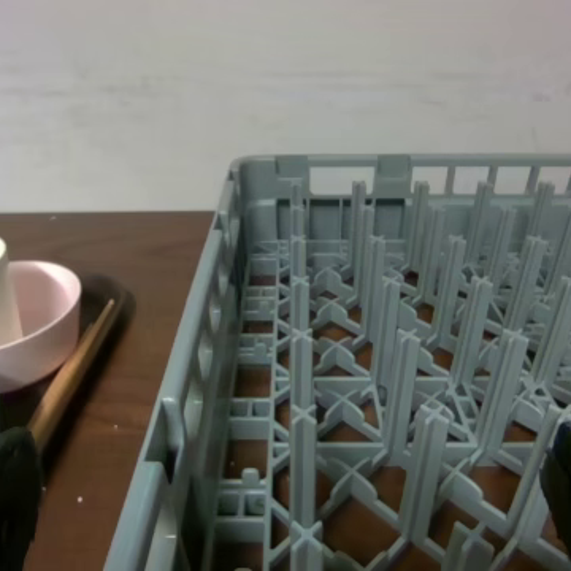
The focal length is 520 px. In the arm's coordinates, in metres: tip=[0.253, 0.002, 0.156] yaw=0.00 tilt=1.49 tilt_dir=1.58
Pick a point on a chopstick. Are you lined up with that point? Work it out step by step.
Chopstick: at (75, 373)
Where the gripper would land if lowered straight down: below the image
Offset right in the image ≈ -0.145 m
Offset up in the image ≈ 0.201 m
Image right, in the arm's axes = (cos(yaw), sin(yaw)) = (cos(0.00), sin(0.00)) = (1.000, 0.000)
Image up, in the arm's axes = (-sin(yaw), cos(yaw)) = (0.000, 1.000)
Move = offset right * image right + offset up * image up = -0.145 * (1.000, 0.000) + 0.201 * (0.000, 1.000) = (-0.145, 0.201) m
Goal = tip + move = (0.253, 0.002) + (-0.145, 0.201) = (0.108, 0.203) m
Length of the move = sqrt((-0.145)^2 + 0.201^2) = 0.248 m
Lined up (within 0.02 m)? 0.248 >= 0.02, so no
